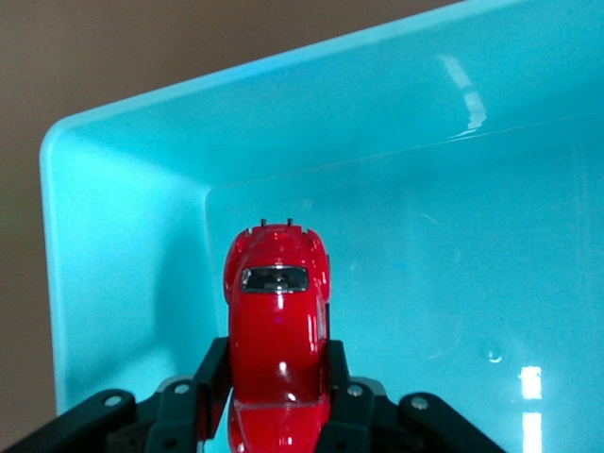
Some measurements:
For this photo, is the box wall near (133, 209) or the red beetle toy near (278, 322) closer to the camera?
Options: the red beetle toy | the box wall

the red beetle toy

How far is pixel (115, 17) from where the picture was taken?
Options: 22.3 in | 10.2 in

10.2 in

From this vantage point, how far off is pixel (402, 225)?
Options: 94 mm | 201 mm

201 mm

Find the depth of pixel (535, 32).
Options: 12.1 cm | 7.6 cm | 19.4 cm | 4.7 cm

12.1 cm

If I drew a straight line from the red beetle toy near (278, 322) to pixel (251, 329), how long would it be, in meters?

0.010 m

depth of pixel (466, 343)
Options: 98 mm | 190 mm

190 mm

